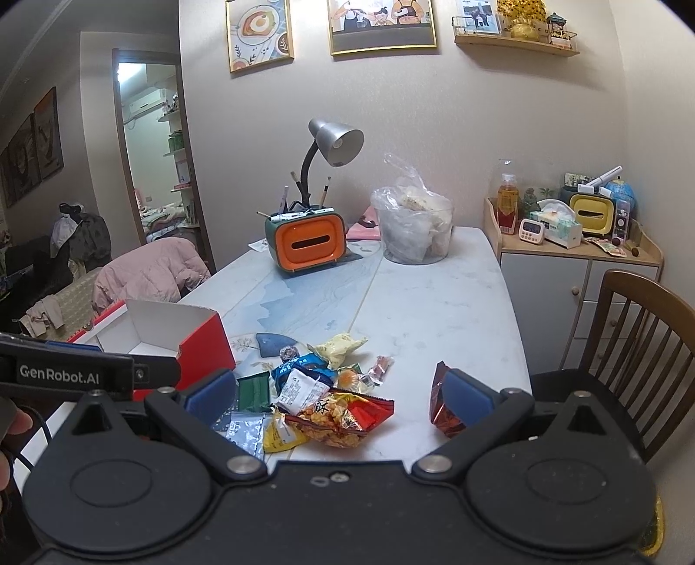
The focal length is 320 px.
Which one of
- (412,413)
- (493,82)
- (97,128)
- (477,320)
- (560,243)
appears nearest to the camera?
(412,413)

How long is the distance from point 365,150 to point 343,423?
103.1cm

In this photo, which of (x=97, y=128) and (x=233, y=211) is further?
(x=97, y=128)

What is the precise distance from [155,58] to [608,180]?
10.242ft

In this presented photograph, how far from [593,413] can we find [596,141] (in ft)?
4.174

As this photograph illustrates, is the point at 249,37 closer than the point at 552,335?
No

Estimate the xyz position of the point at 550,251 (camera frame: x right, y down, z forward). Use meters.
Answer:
(0.582, -0.124, 0.762)

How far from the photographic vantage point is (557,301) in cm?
80.9

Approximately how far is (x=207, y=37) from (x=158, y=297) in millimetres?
1163

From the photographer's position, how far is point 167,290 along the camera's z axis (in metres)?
1.114

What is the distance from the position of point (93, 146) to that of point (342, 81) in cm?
177.6

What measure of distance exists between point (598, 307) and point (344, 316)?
73.7cm

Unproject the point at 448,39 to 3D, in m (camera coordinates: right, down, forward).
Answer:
(0.371, -0.893, 0.816)

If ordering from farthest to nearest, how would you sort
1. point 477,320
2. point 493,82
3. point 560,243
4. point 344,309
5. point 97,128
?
point 97,128 → point 493,82 → point 560,243 → point 344,309 → point 477,320

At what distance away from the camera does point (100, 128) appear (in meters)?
1.540

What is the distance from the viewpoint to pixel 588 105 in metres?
0.750

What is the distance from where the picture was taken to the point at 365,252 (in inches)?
36.73

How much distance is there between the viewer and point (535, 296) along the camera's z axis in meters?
0.825

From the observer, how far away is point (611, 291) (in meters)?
0.664

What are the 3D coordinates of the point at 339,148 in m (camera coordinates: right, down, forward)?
(-0.008, -0.427, 0.869)

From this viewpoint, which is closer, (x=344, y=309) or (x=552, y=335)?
(x=344, y=309)

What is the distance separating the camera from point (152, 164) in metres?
3.349

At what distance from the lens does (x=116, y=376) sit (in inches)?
4.70
